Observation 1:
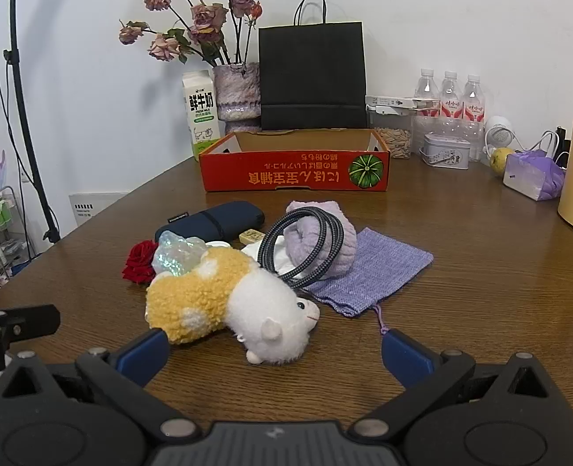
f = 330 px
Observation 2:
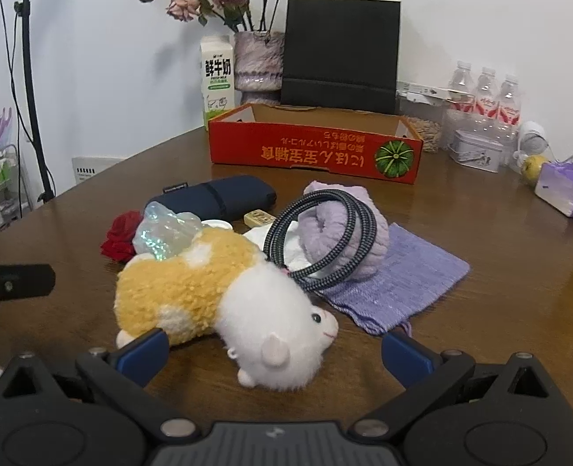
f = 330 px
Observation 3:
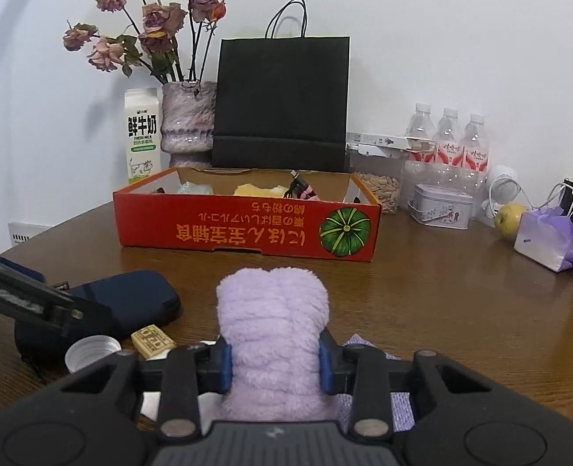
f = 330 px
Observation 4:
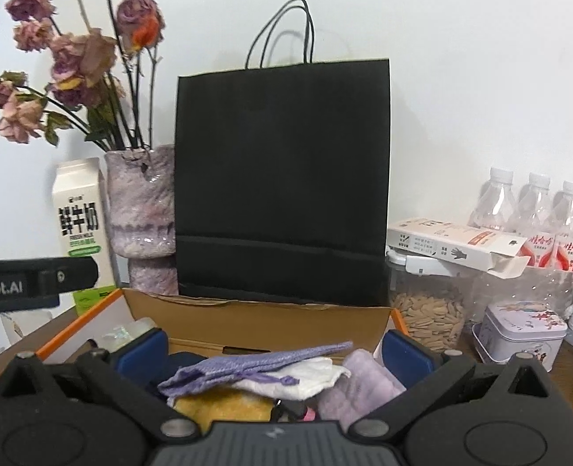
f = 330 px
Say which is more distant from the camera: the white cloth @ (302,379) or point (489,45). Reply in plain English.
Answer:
When the white cloth @ (302,379) and point (489,45) are compared by camera distance, the farther is point (489,45).
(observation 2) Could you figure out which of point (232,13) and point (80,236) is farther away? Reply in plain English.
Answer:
Measured from the camera, the farther of point (232,13) and point (80,236) is point (232,13).
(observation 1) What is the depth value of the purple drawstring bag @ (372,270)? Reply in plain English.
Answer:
The distance between the camera and the purple drawstring bag @ (372,270) comes out to 32.7cm.
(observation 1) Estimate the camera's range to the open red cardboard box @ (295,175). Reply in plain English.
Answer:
The camera is separated from the open red cardboard box @ (295,175) by 54.5cm.
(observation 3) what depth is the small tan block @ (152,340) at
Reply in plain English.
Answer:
The image puts the small tan block @ (152,340) at a depth of 20.4cm.
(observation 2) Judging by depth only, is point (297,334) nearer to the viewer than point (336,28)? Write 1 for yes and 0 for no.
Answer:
1
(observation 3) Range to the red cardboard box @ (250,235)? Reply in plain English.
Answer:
The camera sees the red cardboard box @ (250,235) at a depth of 37.5cm.
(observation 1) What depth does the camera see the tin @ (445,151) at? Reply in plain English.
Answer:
The distance from the camera to the tin @ (445,151) is 65.9cm.
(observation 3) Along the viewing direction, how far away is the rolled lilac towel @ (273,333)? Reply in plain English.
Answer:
The range from the camera to the rolled lilac towel @ (273,333) is 11.0cm.
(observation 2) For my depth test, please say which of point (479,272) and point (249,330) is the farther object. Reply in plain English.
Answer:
As for point (479,272) and point (249,330), the farther away is point (479,272).
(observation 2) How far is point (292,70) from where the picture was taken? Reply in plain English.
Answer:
Point (292,70) lies at roughly 66.5cm from the camera.
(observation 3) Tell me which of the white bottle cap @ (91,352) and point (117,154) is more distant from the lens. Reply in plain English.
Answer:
Depth comparison of the white bottle cap @ (91,352) and point (117,154): the farther is point (117,154).
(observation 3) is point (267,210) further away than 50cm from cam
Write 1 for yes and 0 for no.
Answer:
0
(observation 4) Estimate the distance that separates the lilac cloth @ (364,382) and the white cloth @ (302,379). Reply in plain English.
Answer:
The straight-line distance between the lilac cloth @ (364,382) and the white cloth @ (302,379) is 4.6cm.
